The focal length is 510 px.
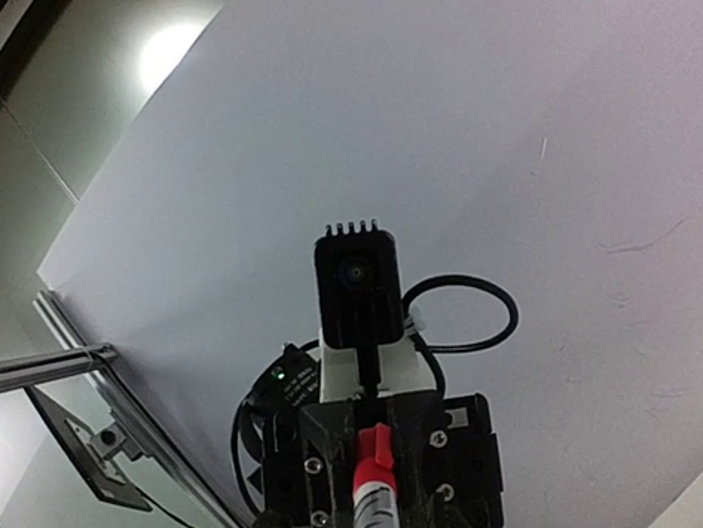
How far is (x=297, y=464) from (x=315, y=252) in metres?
0.09

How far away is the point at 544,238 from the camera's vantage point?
0.61 m

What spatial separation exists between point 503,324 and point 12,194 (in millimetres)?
1324

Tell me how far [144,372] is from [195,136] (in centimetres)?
36.6

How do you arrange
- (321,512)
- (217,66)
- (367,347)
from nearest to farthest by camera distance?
(321,512), (367,347), (217,66)

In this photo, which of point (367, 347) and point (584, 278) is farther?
point (584, 278)

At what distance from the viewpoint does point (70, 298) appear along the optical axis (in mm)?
770

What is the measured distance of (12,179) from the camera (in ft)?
4.02

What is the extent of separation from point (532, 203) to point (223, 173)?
1.380 feet

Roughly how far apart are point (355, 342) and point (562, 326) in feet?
1.53

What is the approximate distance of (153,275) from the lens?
0.73 metres

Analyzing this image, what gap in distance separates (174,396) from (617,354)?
0.62 meters

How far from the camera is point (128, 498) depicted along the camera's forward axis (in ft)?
2.20

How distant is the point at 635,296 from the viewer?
581mm

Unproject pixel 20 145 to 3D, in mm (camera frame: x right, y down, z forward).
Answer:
(-939, -340, 1220)

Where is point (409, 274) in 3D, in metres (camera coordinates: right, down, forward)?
(0.073, 0.013, 0.645)

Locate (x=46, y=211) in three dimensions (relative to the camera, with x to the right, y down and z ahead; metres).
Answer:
(-0.805, -0.140, 1.188)

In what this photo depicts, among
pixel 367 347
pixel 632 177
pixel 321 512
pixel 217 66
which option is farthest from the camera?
pixel 217 66

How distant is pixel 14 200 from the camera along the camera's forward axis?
1220mm

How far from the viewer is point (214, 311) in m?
0.71

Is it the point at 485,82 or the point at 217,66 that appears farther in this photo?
the point at 217,66

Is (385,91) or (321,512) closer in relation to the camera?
(321,512)

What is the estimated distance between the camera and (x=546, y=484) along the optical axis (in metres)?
0.60
